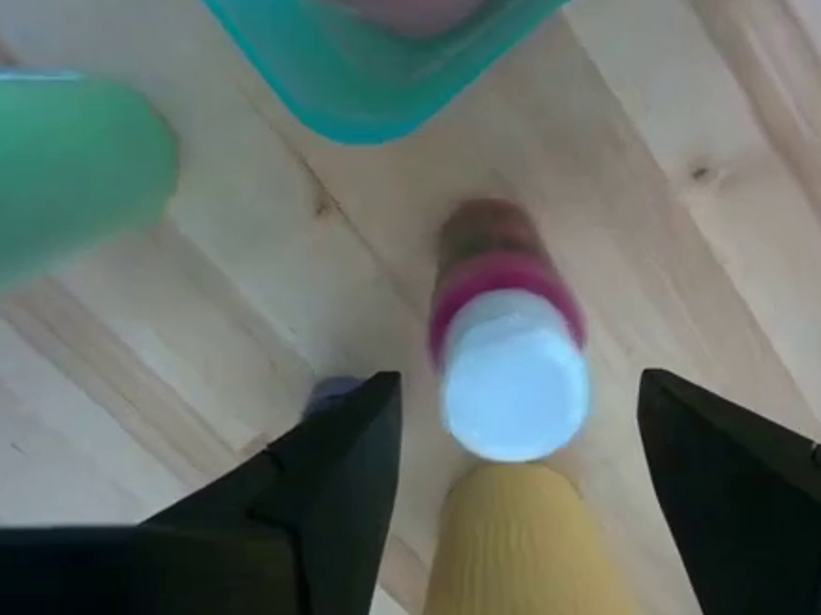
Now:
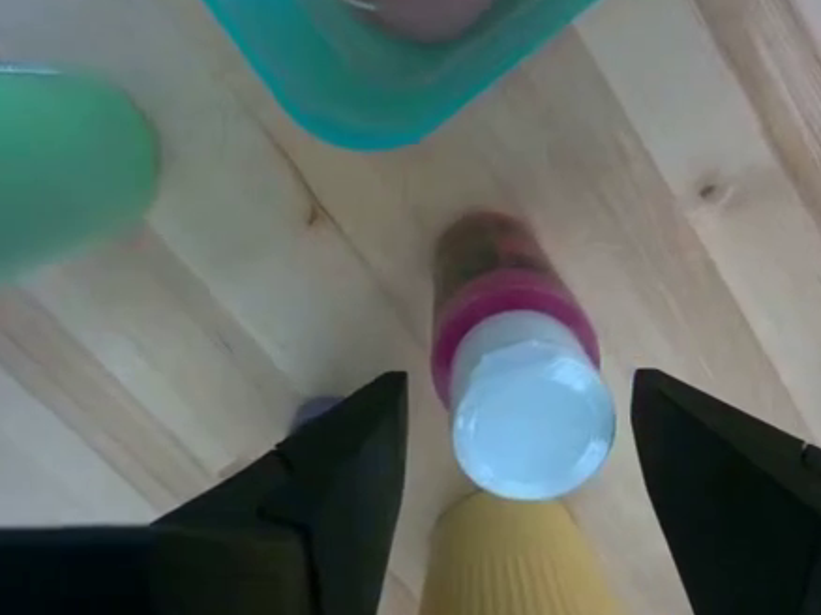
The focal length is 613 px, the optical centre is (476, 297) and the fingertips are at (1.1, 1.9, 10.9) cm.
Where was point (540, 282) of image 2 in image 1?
[528, 263]
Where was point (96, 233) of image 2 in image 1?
[112, 229]
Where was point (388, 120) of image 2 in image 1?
[382, 115]
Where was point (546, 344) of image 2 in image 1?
[527, 317]
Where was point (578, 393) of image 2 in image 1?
[560, 364]
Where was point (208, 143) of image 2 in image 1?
[221, 140]
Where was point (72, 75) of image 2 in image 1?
[89, 80]
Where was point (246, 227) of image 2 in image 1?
[259, 219]
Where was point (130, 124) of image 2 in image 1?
[146, 126]
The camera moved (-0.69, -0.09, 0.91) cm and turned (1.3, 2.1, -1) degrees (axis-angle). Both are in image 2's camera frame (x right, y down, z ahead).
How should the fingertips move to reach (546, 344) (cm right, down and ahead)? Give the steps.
Same point in image 1: (527, 317)
Lens distortion: small
Corrected for the turn = (527, 317) rotated by (-1.3, -2.1, 1) degrees = (504, 332)
Parallax in x = 504 − 546 = -42 px
Pixels from centre = 504 − 476 = 28 px
Depth = (focal length × move right − pixels from centre × move ahead) ÷ parallax = (613 × (-0.69) − 28 × 0.91) ÷ (-42) = (-422.97 − 25.48) ÷ (-42) = -448.45 ÷ (-42) = 10.7 cm
Right of the camera = (x − centre x) × depth ÷ focal length = (546 − 476) × 10.7 ÷ 613 = 1.2 cm
Down from the camera = (y − centre y) × depth ÷ focal length = (344 − 297) × 10.7 ÷ 613 = 0.8 cm
Offset = (right, down, depth) − fingertips = (1.2, 0.8, 10.7) − (1.1, 1.9, 10.9) = (0.1, -1.1, -0.2) cm
Between the fingers? maybe
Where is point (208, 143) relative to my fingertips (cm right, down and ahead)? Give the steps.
Same point in image 1: (221, 140)
Lens distortion: small
Corrected for the turn = (221, 140) rotated by (-1.3, -2.1, 1) degrees = (198, 148)
Parallax in x = 198 − 208 = -10 px
Pixels from centre = 198 − 476 = -278 px
Depth = (focal length × move right − pixels from centre × move ahead) ÷ parallax = (613 × (-0.69) − (-278) × 0.91) ÷ (-10) = (-422.97 − (-252.98)) ÷ (-10) = -169.99 ÷ (-10) = 17.0 cm
Right of the camera = (x − centre x) × depth ÷ focal length = (208 − 476) × 17.0 ÷ 613 = -7.4 cm
Down from the camera = (y − centre y) × depth ÷ focal length = (143 − 297) × 17.0 ÷ 613 = -4.3 cm
Offset = (right, down, depth) − fingertips = (-7.4, -4.3, 17.0) − (1.1, 1.9, 10.9) = (-8.5, -6.2, 6.1) cm
Between the fingers? no
